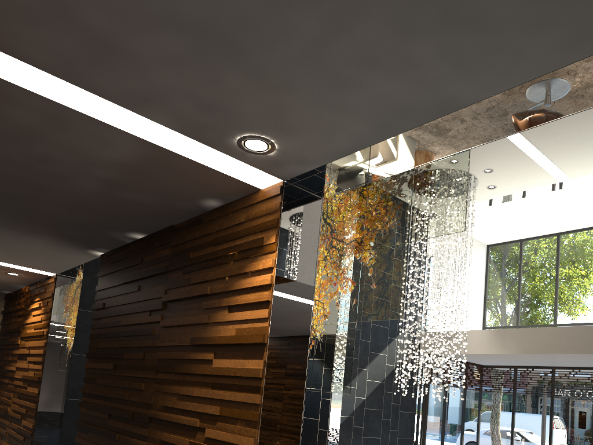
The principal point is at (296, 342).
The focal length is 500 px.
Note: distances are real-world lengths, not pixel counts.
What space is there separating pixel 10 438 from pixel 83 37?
6142mm

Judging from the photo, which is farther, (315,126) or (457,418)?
(457,418)

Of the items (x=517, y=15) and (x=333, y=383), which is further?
(x=333, y=383)

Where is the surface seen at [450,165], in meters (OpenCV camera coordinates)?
(1.07, -1.23, 3.46)

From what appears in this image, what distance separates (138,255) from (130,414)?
1.34 m

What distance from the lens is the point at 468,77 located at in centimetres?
179

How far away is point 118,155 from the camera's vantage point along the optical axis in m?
2.69

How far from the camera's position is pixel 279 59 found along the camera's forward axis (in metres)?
1.80

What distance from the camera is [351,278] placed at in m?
4.03

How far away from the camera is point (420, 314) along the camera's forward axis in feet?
31.5

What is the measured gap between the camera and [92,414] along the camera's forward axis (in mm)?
4491

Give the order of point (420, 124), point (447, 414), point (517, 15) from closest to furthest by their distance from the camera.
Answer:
1. point (517, 15)
2. point (420, 124)
3. point (447, 414)

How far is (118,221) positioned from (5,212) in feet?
2.97

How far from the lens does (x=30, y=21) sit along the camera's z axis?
1.72m

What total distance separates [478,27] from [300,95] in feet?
2.32

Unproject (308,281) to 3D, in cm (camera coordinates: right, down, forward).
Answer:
(7, -36, 292)

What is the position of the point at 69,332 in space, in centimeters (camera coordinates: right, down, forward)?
(-281, -12, 616)

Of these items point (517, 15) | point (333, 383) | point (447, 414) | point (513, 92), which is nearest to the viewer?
point (517, 15)

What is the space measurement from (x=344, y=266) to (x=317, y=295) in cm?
37

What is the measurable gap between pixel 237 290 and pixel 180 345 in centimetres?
72

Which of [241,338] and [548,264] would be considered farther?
[548,264]

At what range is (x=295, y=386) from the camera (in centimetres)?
284

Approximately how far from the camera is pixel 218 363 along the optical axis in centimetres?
303
